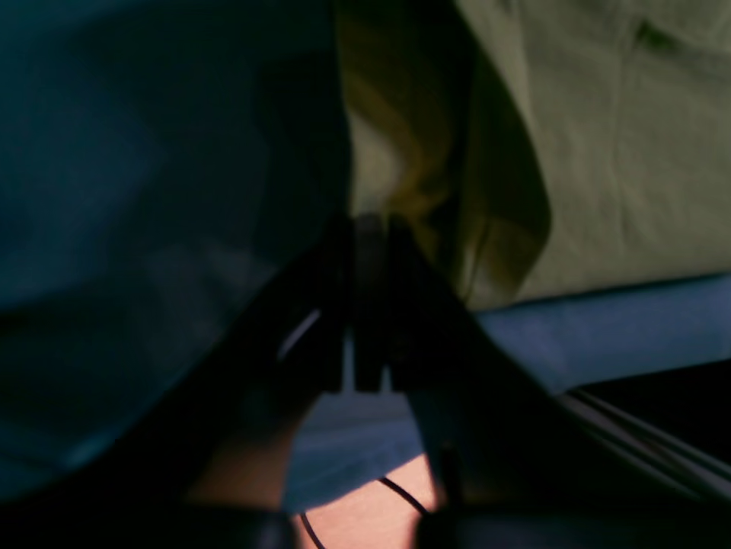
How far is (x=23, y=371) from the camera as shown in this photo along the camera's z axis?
116mm

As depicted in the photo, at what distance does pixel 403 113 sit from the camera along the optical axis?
137mm

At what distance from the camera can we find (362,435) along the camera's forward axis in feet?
0.532

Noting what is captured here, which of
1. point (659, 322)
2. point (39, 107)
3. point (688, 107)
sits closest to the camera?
point (39, 107)

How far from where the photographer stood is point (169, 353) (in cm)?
13.0

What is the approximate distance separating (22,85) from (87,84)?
0.58 inches

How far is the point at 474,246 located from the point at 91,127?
12.4 centimetres

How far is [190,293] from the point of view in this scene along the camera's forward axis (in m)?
0.129

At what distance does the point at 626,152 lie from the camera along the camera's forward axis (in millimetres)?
176

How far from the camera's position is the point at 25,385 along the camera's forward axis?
4.60 inches

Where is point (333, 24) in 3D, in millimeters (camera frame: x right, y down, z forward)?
(-10, -79, 131)

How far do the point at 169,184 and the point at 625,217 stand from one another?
0.180 metres

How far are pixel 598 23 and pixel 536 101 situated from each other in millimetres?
40

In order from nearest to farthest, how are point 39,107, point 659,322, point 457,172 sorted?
point 39,107, point 457,172, point 659,322

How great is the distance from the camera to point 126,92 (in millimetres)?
114

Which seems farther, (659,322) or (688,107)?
(659,322)

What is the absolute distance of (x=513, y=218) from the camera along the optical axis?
0.496ft

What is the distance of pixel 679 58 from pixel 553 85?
0.214 feet

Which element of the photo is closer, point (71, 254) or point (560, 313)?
point (71, 254)

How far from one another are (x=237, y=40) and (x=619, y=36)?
147 millimetres

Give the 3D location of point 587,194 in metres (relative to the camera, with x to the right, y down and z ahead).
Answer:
(0.092, -0.033, 0.171)

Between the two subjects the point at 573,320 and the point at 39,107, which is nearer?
the point at 39,107

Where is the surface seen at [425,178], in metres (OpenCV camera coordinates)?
(0.021, -0.033, 0.143)
